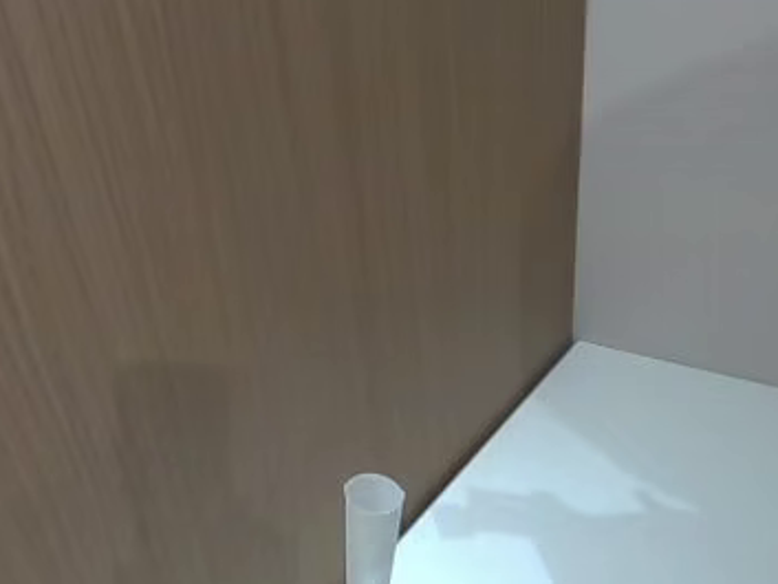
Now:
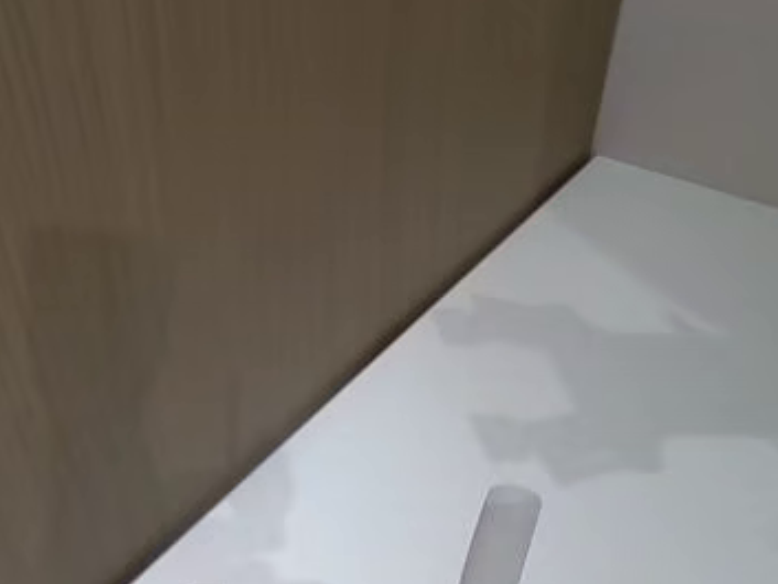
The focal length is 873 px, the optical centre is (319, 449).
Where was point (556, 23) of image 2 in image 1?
[515, 259]
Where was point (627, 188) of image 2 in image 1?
[605, 371]
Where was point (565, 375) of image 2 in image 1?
[548, 559]
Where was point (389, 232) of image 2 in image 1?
[382, 456]
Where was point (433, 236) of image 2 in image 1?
[425, 448]
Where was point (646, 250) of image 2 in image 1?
[622, 431]
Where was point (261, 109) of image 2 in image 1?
[258, 404]
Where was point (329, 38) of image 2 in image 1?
[309, 340]
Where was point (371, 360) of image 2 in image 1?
hidden
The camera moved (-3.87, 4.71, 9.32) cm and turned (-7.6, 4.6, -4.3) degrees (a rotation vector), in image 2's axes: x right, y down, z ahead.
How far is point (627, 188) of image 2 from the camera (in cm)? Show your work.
Same point in image 1: (605, 371)
Lens distortion: small
Without the rotation = (605, 371) rotated by (7.6, -4.6, 4.3) degrees = (543, 275)
Shift in y = 275 - 188 = 87 px
Pixels from centre = 275 - 449 = -174 px
Depth = (focal length * move down - pixels from centre * move ahead) / shift = (873 * 4.71 - (-174) * 9.32) / 87 = (4111.83 - (-1621.68)) / 87 = 5733.51 / 87 = 65.9 cm
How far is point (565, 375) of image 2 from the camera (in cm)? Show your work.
Same point in image 1: (548, 559)
Lens distortion: small
Without the rotation = (548, 559) rotated by (7.6, -4.6, 4.3) degrees = (468, 456)
Shift in x = 468 - 565 = -97 px
Pixels from centre = 468 - 319 = 149 px
Depth = (focal length * move right - pixels from centre * move ahead) / shift = (873 * (-3.87) - 149 * 9.32) / (-97) = (-3378.51 - 1388.68) / (-97) = -4767.19 / (-97) = 49.1 cm
